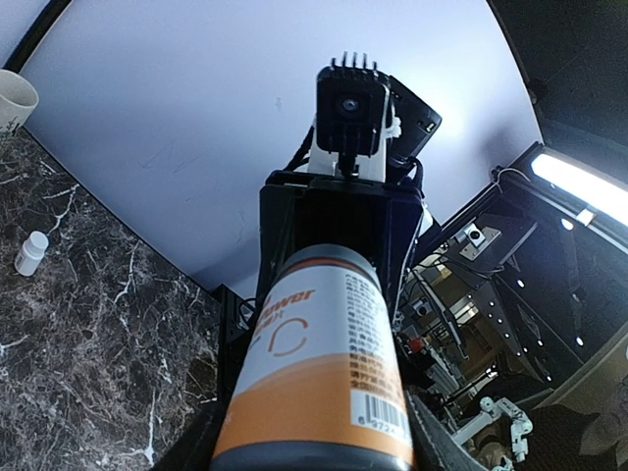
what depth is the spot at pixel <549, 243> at 370.7cm
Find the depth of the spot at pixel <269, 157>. 68.8cm
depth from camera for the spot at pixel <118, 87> 56.0cm
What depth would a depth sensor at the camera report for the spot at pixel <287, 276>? 12.9cm
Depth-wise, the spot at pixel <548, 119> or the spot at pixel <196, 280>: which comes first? the spot at pixel <196, 280>
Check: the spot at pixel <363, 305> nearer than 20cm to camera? yep
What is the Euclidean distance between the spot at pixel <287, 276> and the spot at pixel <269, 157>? 59.2cm
